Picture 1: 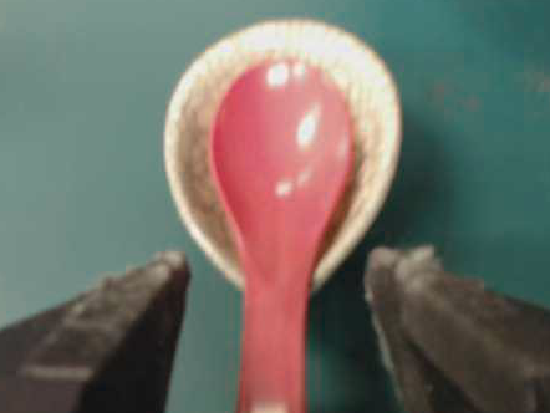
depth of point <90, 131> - 257 mm
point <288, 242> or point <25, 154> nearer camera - point <288, 242>
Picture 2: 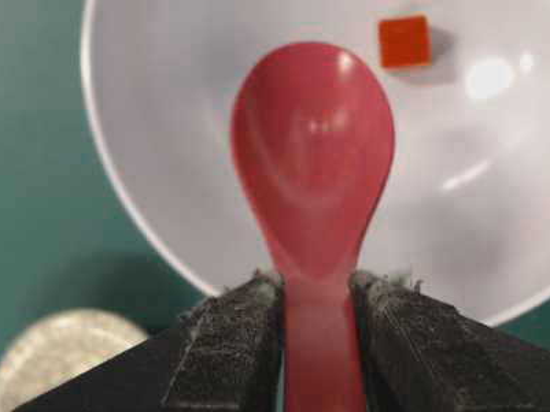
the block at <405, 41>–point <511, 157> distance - 47 mm
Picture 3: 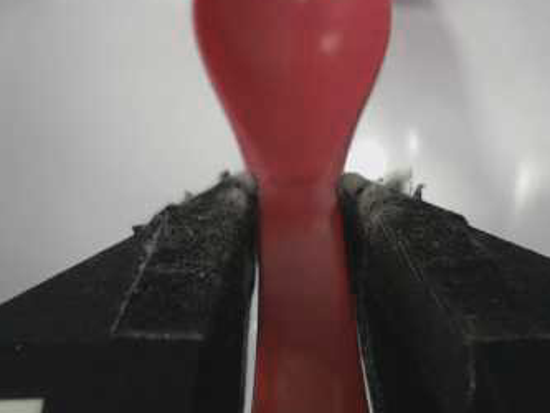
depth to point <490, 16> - 209 mm
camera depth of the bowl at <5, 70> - 227 mm
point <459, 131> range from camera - 225 mm
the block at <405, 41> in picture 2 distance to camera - 268 mm
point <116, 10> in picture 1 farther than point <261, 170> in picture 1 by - 75 mm
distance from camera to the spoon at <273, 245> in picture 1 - 197 mm
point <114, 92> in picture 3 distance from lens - 240 mm
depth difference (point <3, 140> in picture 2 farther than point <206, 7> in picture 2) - 41 mm
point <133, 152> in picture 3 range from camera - 242 mm
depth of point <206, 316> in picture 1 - 214 mm
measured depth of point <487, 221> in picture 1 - 223 mm
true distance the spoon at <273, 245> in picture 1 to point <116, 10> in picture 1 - 135 mm
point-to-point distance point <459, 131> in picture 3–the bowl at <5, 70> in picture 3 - 97 mm
